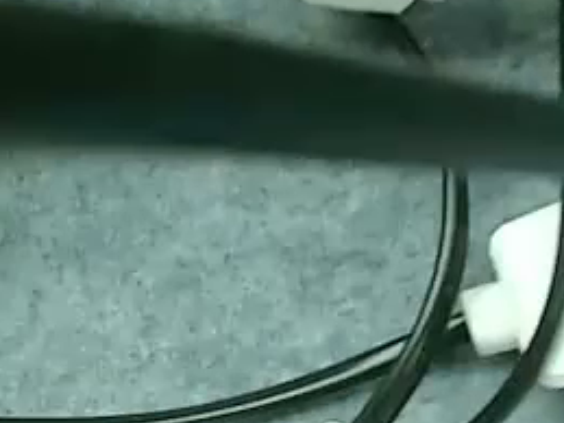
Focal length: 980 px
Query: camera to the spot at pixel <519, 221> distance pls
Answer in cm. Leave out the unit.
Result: 15.7
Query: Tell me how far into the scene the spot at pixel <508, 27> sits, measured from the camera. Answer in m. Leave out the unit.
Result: 0.181
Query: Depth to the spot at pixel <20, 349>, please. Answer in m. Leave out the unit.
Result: 0.193
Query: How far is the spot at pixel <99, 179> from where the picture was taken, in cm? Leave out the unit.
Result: 19.6
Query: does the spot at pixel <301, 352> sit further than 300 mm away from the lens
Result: No
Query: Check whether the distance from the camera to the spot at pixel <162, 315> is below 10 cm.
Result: No
